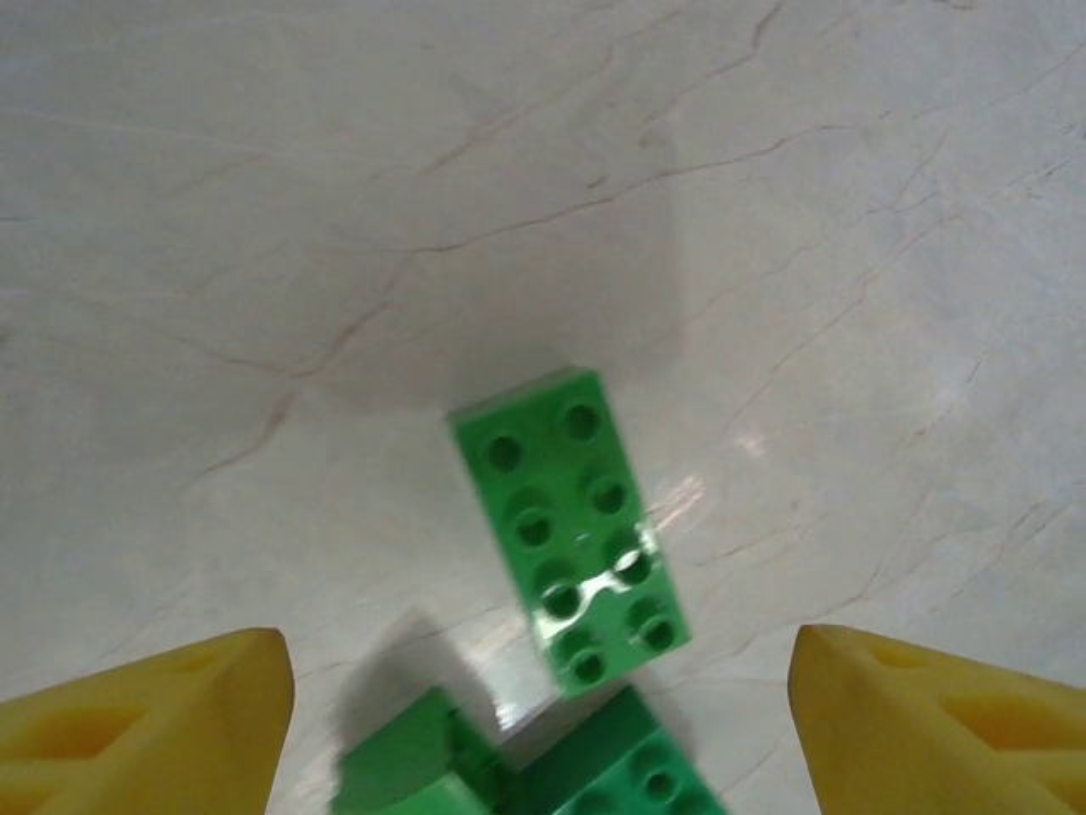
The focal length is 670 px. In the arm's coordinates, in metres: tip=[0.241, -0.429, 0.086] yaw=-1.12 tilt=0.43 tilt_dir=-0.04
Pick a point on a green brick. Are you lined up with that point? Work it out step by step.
Green brick: at (428, 763)
Going straight down, the gripper lands at: (479, 545)
Gap right in the image ≈ -0.014 m
Gap up in the image ≈ -0.038 m
Image right, in the arm's axes = (cos(yaw), sin(yaw)) = (cos(-1.12), sin(-1.12)) = (0.436, -0.900)
Image up, in the arm's axes = (-sin(yaw), cos(yaw)) = (0.900, 0.436)
Move = gap right × image right + gap up × image up = -0.014 × (0.436, -0.900) + (-0.038) × (0.900, 0.436) = (-0.040, -0.004) m
Target = tip + move = (0.241, -0.429) + (-0.040, -0.004) = (0.201, -0.433) m
Distance to move = √((-0.040)² + (-0.004)²) = 0.040 m
Lined up (within 0.02 m)? 0.040 ≥ 0.02, so no
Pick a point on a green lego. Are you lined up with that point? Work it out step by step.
Green lego: at (540, 449)
Going straight down, the gripper lands at: (479, 545)
Gap right in the image ≈ 0.009 m
Gap up in the image ≈ 0.025 m
Image right, in the arm's axes = (cos(yaw), sin(yaw)) = (cos(-1.12), sin(-1.12)) = (0.436, -0.900)
Image up, in the arm's axes = (-sin(yaw), cos(yaw)) = (0.900, 0.436)
Move = gap right × image right + gap up × image up = 0.009 × (0.436, -0.900) + 0.025 × (0.900, 0.436) = (0.026, 0.003) m
Target = tip + move = (0.241, -0.429) + (0.026, 0.003) = (0.267, -0.426) m
Distance to move = √(0.026² + 0.003²) = 0.026 m
Lined up (within 0.02 m)? 0.026 ≥ 0.02, so no
